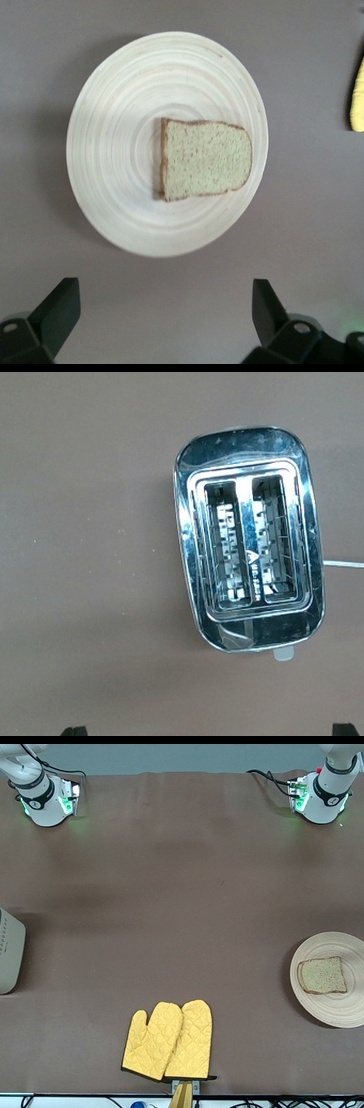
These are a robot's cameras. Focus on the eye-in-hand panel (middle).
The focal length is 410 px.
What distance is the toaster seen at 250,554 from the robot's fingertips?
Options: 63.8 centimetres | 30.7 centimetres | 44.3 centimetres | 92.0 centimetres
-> 30.7 centimetres
